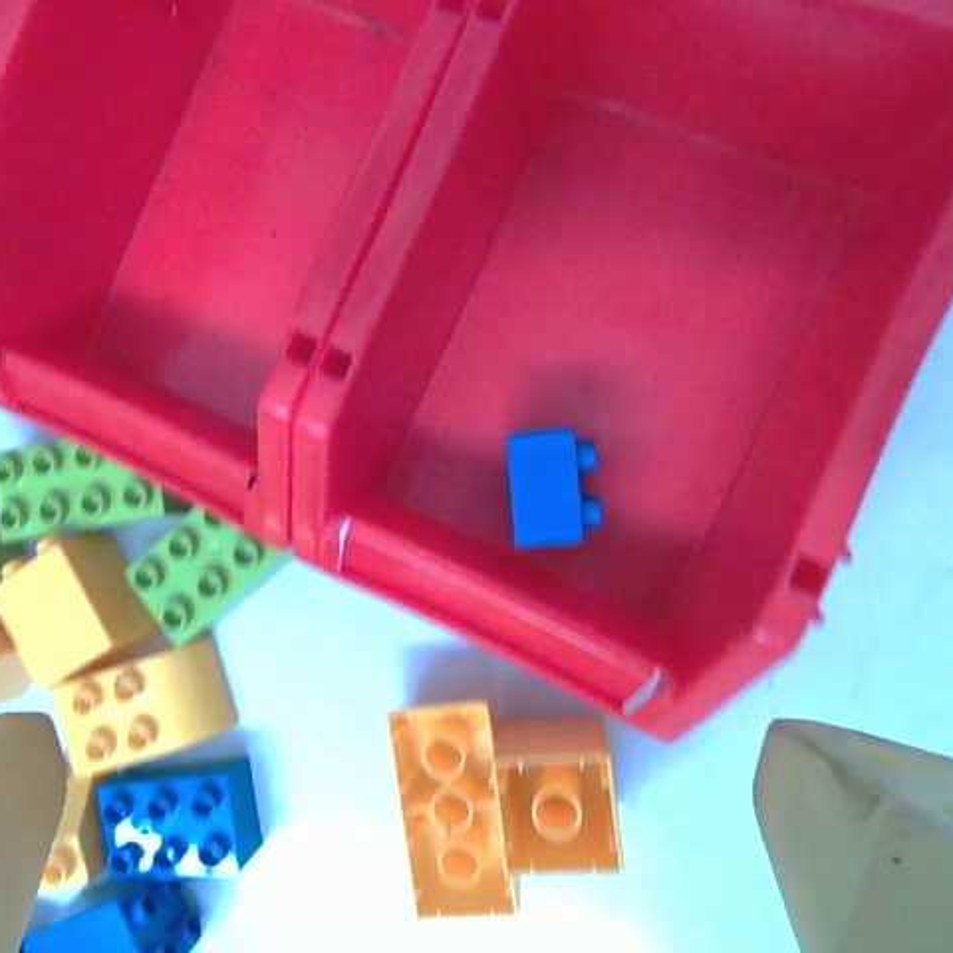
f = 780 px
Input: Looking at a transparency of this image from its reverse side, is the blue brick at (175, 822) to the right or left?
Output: right
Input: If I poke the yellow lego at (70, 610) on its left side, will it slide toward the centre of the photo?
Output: yes
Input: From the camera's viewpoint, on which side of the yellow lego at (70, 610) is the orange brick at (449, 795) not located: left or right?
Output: left
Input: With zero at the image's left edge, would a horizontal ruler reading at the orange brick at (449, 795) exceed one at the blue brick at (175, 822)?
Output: yes
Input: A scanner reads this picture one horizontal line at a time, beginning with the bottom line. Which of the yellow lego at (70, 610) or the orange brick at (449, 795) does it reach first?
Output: the orange brick
